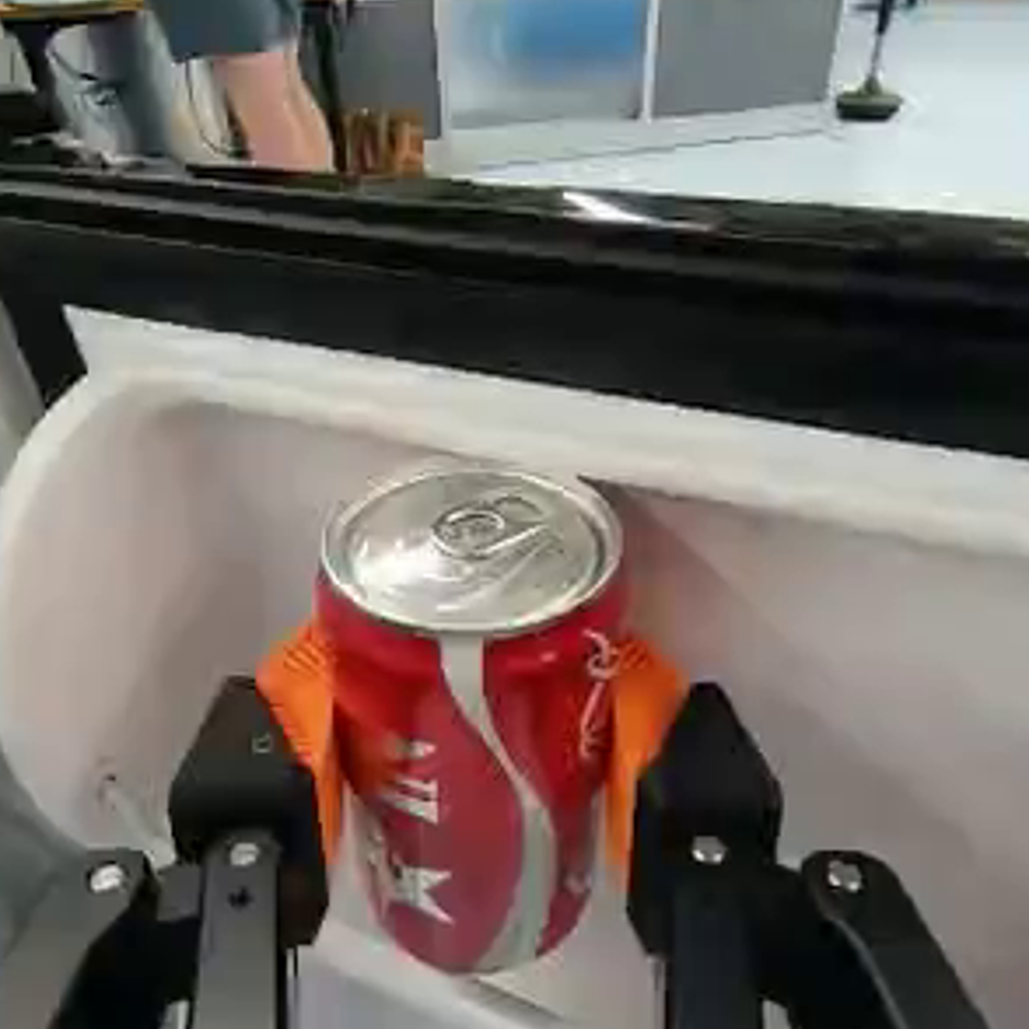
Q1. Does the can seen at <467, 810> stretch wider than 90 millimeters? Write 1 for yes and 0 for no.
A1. 0

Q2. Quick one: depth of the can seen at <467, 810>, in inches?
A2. 5.6 inches.

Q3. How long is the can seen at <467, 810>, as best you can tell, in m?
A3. 0.101 meters.

